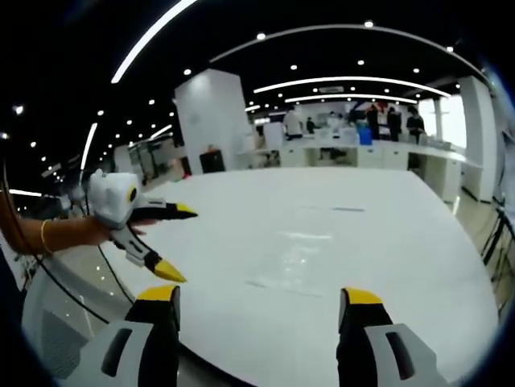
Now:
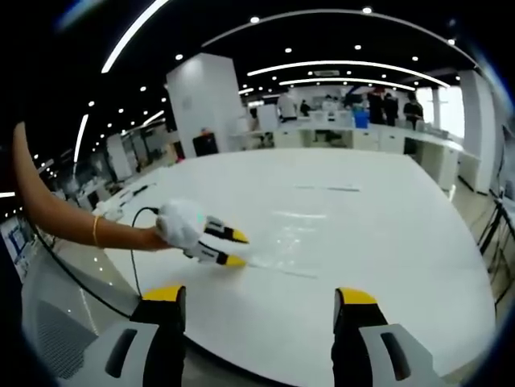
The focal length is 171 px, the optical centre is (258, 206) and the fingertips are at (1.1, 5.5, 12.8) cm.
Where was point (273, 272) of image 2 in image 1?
[278, 291]
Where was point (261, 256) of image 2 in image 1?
[266, 276]
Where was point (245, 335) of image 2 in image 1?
[247, 350]
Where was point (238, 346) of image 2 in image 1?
[239, 360]
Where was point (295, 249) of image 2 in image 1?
[300, 269]
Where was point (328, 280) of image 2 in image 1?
[333, 296]
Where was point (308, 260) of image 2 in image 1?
[312, 280]
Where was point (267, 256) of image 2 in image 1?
[271, 276]
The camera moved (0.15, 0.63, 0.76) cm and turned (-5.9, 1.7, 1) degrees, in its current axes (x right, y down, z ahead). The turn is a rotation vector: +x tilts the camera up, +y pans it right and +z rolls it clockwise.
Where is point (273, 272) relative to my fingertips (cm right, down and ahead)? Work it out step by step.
In image 1: (278, 291)
Lens distortion: small
Corrected for the turn = (278, 291) rotated by (5.9, -1.7, -1) degrees = (273, 270)
Parallax in y = 270 − 272 = -2 px, too small to triangulate
Estimated depth ≈ 32.7 cm
Right of the camera ≈ 3.1 cm
Down from the camera ≈ 13.2 cm
From the fingertips = (right, down, depth) − fingertips = (3.1, 13.2, 32.7) − (1.1, 5.5, 12.8) = (2.0, 7.7, 19.9) cm
Between the fingers? no
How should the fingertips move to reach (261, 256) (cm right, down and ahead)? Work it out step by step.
In image 1: (266, 276)
Lens distortion: small
Corrected for the turn = (266, 276) rotated by (5.9, -1.7, -1) degrees = (262, 256)
Parallax in x = 262 − 261 = 1 px, too small to triangulate
Estimated depth ≈ 37.1 cm
Right of the camera ≈ 0.8 cm
Down from the camera ≈ 11.2 cm
From the fingertips = (right, down, depth) − fingertips = (0.8, 11.2, 37.1) − (1.1, 5.5, 12.8) = (-0.3, 5.7, 24.3) cm
Between the fingers? no
